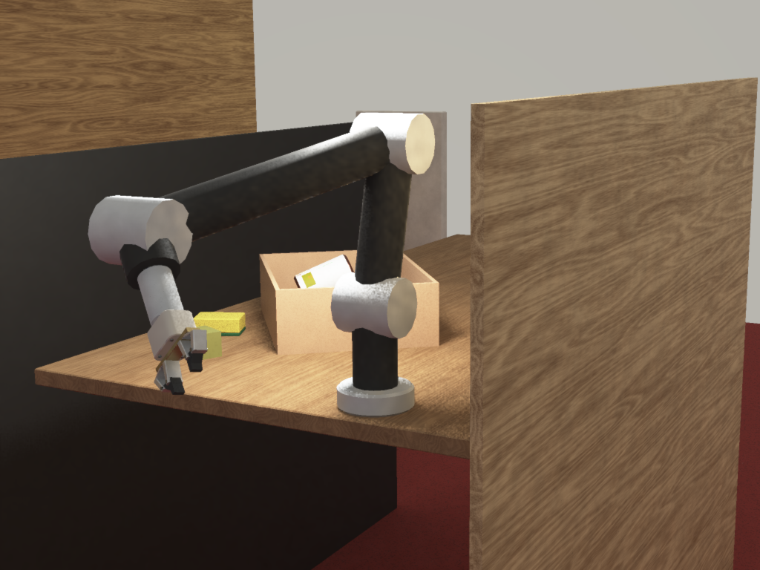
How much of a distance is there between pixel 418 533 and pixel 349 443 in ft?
1.255

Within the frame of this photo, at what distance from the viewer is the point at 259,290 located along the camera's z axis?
2.971 metres

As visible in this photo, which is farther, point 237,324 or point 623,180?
point 237,324

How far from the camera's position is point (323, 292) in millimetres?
2065

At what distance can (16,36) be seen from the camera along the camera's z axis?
5877 millimetres

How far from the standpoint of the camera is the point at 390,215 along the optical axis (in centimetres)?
169.5

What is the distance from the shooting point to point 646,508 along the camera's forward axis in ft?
7.751

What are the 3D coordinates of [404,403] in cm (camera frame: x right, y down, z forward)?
(3.7, 17.8, 171.6)

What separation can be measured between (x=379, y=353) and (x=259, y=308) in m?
0.803

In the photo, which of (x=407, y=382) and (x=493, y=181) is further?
(x=407, y=382)

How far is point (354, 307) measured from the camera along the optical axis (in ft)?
5.556

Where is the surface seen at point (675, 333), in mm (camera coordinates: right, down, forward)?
(636, 105, 2455)

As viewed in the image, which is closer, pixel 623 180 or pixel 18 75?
pixel 623 180

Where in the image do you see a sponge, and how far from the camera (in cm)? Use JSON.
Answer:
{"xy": [223, 322], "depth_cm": 221.4}

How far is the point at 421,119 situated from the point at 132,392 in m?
0.667

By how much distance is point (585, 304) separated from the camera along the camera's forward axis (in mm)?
1911

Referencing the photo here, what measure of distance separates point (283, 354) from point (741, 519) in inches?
84.55

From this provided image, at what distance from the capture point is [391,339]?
5.621ft
